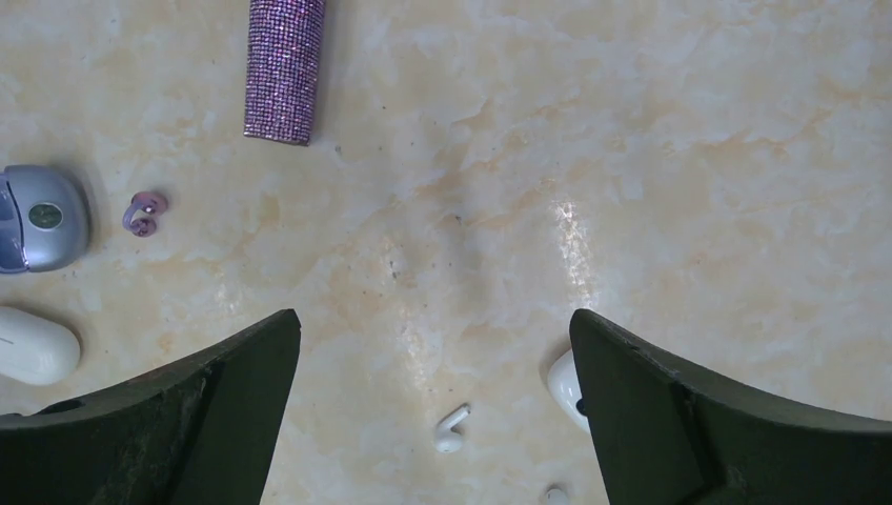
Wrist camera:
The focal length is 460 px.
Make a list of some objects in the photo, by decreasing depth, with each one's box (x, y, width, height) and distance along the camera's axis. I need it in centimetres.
white earbud: [434, 404, 36, 49], 29.1 cm
purple earbud: [122, 191, 46, 47], 27.5 cm
purple glitter box: [244, 0, 81, 145], 24.2 cm

